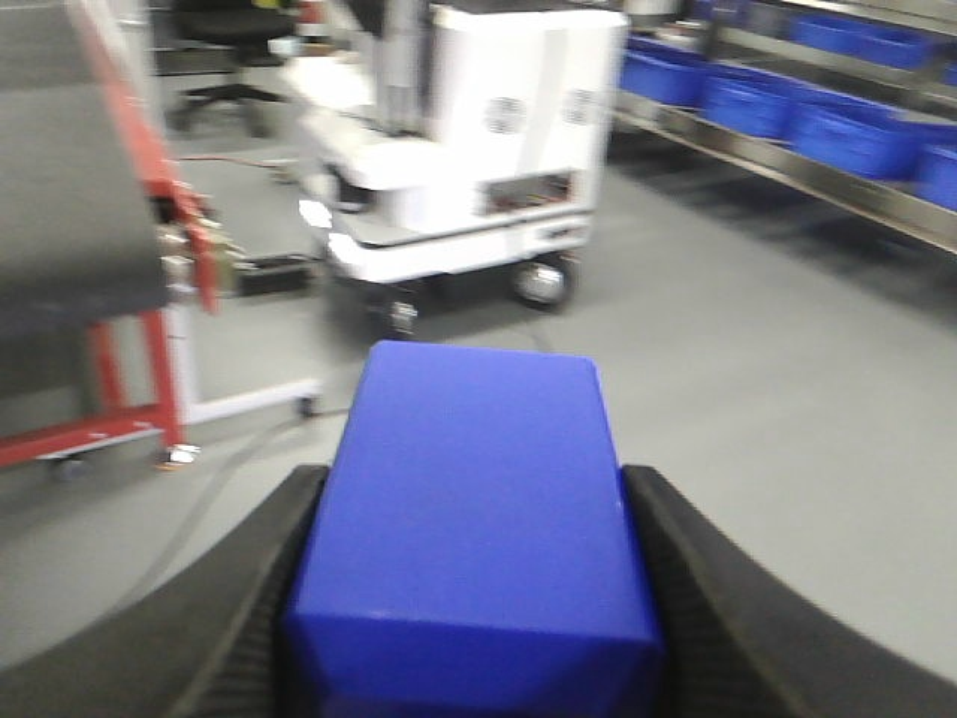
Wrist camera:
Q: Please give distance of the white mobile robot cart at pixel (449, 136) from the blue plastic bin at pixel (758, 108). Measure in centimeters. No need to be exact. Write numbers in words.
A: one hundred forty-eight centimetres
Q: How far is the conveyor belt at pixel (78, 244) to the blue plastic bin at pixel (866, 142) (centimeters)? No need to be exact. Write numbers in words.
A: two hundred twenty-nine centimetres
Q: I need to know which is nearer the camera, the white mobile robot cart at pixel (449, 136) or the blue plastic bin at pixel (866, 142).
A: the white mobile robot cart
